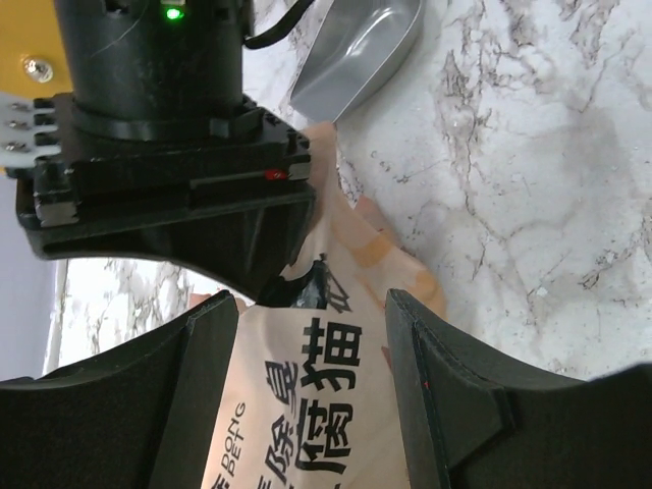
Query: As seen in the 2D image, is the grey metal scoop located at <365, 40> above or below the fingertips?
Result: Above
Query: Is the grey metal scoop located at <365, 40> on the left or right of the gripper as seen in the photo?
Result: right
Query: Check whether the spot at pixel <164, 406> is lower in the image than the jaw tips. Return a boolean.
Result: True
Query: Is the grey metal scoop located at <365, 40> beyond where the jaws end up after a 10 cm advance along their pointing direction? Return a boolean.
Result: True
